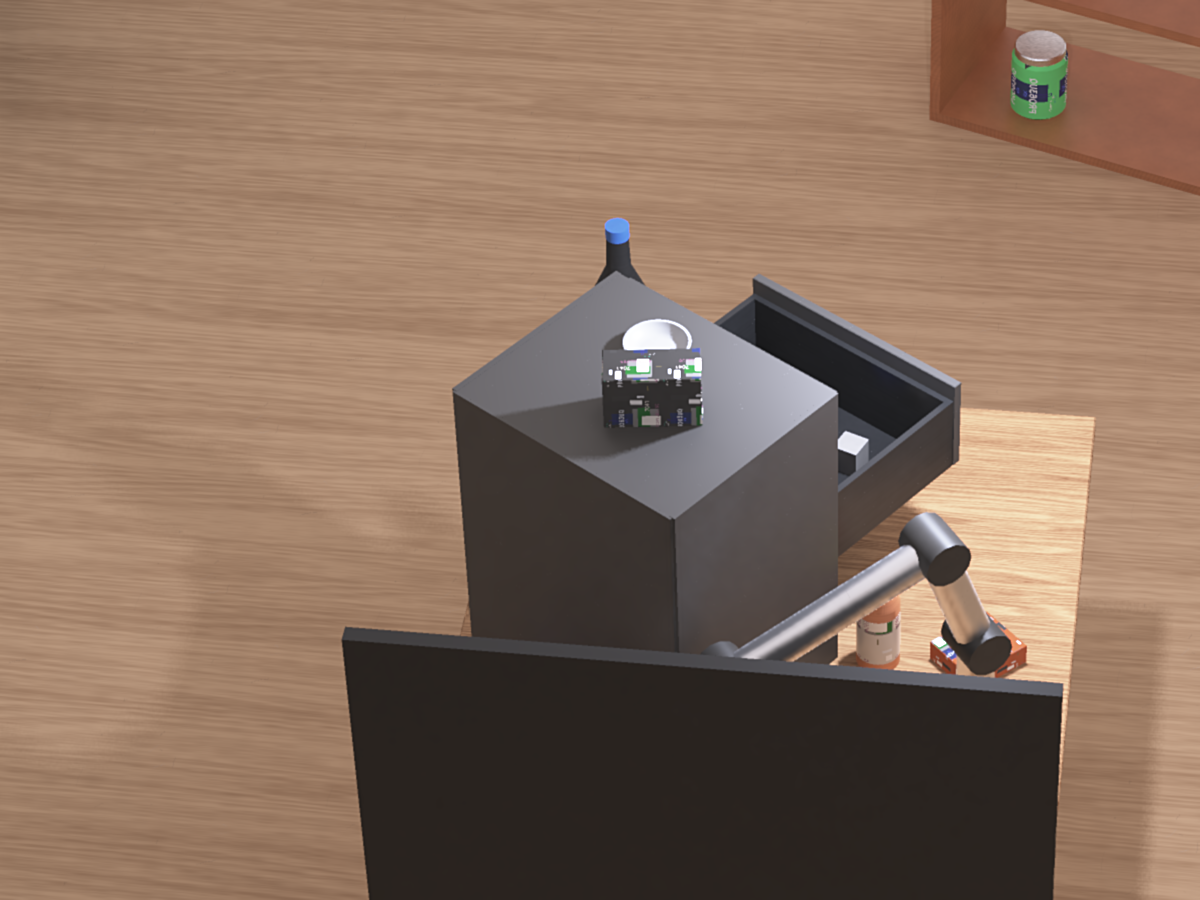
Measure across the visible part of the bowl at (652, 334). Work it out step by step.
Actual size ≈ 7.4 cm
Opposite edges: (625, 335), (689, 334)
Size in the image = √((689 - 625)² + (335 - 334)²) = 64 px
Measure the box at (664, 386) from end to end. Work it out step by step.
Actual size ≈ 11.2 cm
Opposite edges: (602, 388), (701, 386)
Size in the image = √((701 - 602)² + (388 - 386)²) = 99 px
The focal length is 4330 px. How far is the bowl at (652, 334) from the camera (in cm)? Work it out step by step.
Depth = focal length · actual size / size in the image = 4330 · 7.4 / 64 = 500.7 cm
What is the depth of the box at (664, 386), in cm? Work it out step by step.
Depth = focal length · actual size / size in the image = 4330 · 11.2 / 99 = 489.9 cm
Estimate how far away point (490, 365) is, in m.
5.008
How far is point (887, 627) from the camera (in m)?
5.155
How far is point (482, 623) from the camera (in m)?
5.201
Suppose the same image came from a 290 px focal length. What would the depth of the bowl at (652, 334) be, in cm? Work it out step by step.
Depth = focal length · actual size / size in the image = 290 · 7.4 / 64 = 33.5 cm
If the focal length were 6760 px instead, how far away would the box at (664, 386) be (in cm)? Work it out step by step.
Depth = focal length · actual size / size in the image = 6760 · 11.2 / 99 = 764.8 cm
